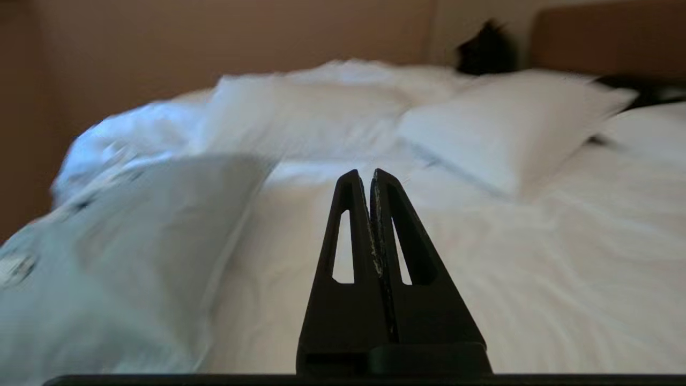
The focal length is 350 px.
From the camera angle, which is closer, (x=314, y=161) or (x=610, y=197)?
(x=610, y=197)

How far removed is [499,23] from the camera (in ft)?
7.467

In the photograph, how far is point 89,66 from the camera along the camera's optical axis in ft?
6.937

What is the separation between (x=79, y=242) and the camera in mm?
390

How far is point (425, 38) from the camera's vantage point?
2525 millimetres

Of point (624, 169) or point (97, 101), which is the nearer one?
point (624, 169)

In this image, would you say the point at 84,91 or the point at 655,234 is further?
the point at 84,91

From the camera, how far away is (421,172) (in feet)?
3.086

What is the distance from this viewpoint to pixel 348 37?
2395mm

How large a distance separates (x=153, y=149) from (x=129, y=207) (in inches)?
29.98

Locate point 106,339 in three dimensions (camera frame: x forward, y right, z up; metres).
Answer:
(0.321, -0.224, -0.136)

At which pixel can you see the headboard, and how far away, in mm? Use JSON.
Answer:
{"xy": [605, 37], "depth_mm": 1521}

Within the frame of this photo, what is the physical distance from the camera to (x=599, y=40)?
155.7 centimetres

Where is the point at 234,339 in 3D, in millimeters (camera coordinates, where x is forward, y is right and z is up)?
(454, -147, -191)

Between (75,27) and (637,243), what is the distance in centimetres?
274.1

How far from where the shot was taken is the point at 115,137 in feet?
3.608

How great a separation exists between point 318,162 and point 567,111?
0.712 m

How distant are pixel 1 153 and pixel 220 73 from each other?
3.981 ft
